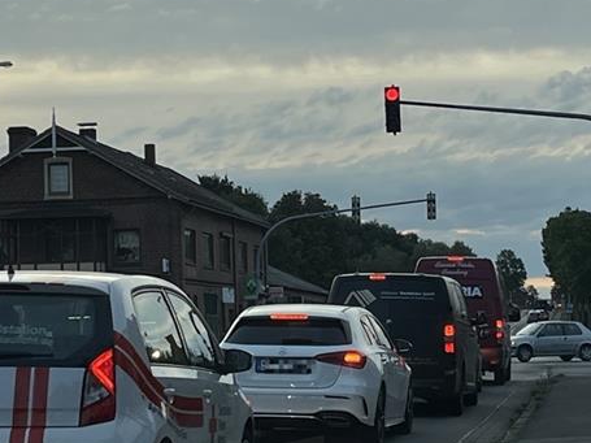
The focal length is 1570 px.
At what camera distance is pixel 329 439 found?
727 inches

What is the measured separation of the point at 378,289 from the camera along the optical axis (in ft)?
76.9

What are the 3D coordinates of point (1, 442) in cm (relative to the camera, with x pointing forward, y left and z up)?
(842, 157, -118)

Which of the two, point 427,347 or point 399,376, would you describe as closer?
point 399,376

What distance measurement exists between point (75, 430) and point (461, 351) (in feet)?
52.6

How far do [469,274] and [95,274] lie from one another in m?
28.7

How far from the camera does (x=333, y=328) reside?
17.4 m

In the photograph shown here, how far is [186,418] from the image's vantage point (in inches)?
379

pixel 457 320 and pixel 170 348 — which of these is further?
pixel 457 320

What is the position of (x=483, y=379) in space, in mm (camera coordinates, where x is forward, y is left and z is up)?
(39035, -4680, -3938)

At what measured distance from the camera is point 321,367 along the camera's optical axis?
17048mm

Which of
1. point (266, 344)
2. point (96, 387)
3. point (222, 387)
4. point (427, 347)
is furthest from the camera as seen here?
point (427, 347)

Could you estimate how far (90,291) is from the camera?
8846 millimetres

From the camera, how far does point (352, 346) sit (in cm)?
1724

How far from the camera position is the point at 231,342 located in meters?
17.5

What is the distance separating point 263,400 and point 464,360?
319 inches

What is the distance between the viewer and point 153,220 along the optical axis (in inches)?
2761

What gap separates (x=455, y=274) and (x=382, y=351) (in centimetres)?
1936

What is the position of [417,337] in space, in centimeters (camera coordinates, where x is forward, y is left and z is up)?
(2315, -180, -170)

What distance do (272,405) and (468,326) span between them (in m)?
9.61

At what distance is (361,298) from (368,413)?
636cm

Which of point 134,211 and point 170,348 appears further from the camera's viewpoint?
point 134,211

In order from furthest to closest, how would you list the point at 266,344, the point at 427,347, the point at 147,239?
the point at 147,239
the point at 427,347
the point at 266,344
